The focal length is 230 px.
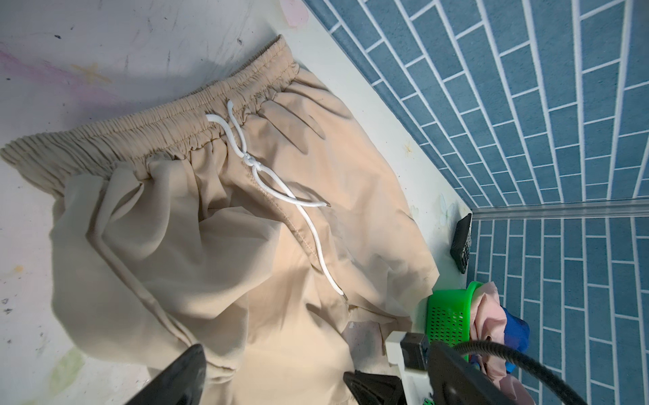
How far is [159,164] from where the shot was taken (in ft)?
0.655

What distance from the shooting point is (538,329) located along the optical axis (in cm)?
65.3

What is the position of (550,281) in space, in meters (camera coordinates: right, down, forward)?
(0.686, 0.168, 0.665)

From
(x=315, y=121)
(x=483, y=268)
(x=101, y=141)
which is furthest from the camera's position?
(x=483, y=268)

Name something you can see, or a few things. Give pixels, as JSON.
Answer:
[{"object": "green mesh basket", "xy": [450, 316]}]

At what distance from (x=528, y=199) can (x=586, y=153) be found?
0.246 m

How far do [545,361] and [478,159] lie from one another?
0.558 meters

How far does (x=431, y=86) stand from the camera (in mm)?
426

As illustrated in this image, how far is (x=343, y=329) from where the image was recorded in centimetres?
37.0

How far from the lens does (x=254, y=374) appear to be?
25.1 cm

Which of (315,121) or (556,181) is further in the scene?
(556,181)

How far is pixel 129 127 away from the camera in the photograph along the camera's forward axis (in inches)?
7.51

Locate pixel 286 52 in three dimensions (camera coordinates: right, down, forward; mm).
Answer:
(-40, -206, 300)

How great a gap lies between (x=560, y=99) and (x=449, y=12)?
26.0 centimetres

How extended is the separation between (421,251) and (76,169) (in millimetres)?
499

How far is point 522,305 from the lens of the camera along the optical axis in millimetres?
690

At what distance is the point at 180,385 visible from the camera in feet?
0.245

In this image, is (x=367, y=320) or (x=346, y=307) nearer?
(x=346, y=307)
